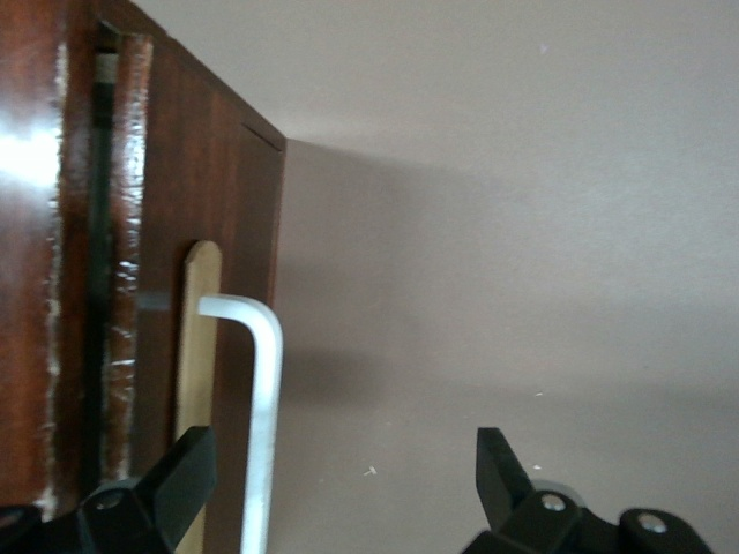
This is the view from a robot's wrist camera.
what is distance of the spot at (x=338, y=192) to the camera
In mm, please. approximately 314 mm
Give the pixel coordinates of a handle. (x=263, y=428)
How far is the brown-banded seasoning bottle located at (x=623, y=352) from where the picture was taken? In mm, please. no brown-banded seasoning bottle in view
